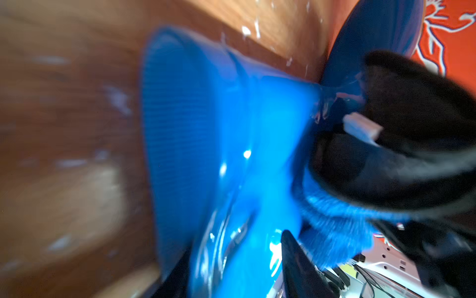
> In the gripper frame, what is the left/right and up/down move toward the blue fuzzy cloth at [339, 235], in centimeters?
right 7.8 cm, down 3.2 cm
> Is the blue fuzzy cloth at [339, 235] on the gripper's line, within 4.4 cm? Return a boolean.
false
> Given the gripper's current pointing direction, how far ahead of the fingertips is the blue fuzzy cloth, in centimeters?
2.5 cm
